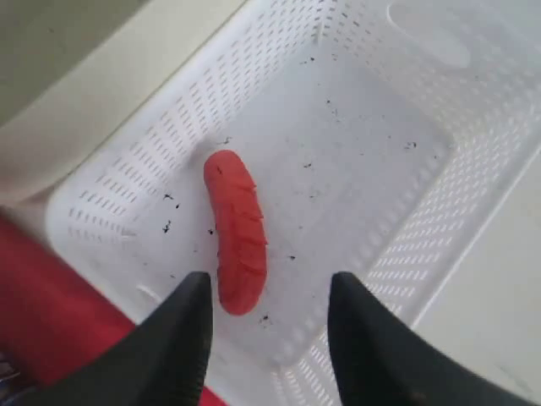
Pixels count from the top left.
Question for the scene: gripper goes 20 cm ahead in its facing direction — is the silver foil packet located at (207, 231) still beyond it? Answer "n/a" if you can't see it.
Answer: n/a
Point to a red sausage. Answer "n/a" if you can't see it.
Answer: (237, 229)
